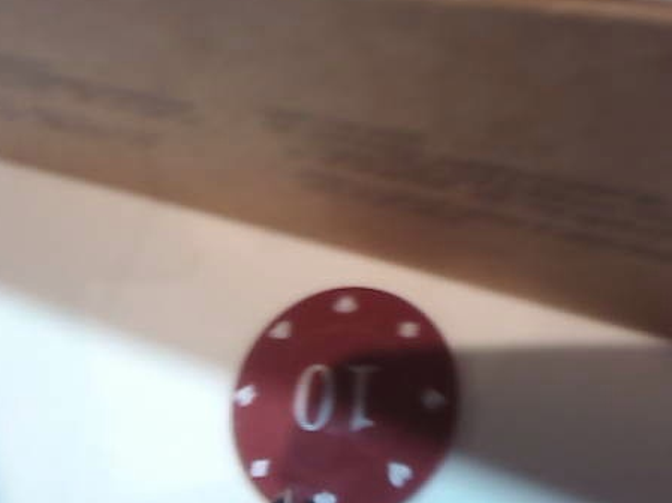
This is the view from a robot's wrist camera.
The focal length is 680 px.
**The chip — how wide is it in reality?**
38 mm

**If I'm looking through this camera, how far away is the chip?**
I'd estimate 112 mm.

